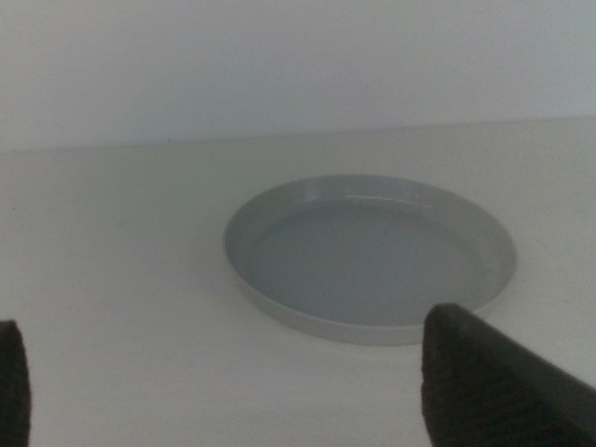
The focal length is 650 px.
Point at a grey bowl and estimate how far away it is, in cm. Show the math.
Position in the image: (358, 249)
Endpoints: (229, 260), (514, 260)
Size in pixels = 514 - 229 = 285 px
True size: about 18.2 cm
Distance = focal length * true size / size in pixels = 650 * 18.2 / 285 = 41.5 cm
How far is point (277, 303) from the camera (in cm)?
38.0
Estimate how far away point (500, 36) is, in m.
0.597
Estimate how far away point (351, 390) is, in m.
0.337
